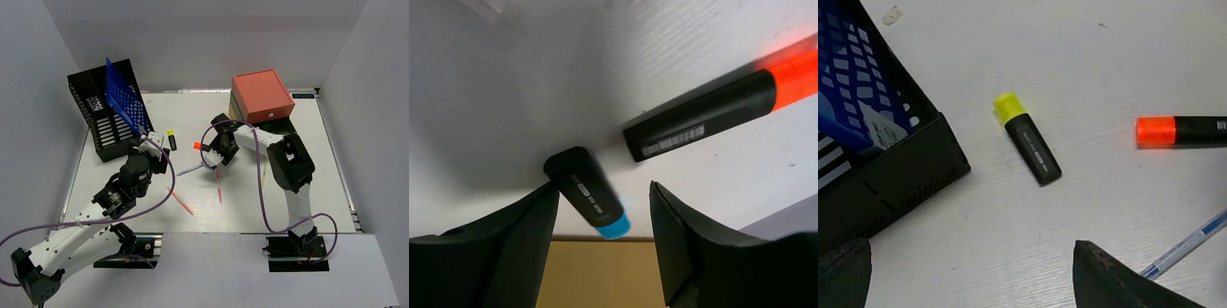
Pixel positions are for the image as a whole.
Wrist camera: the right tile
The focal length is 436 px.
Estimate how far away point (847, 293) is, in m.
0.12
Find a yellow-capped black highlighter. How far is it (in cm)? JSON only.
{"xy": [1027, 139], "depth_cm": 41.4}
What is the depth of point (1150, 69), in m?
0.43
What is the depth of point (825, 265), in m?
0.12
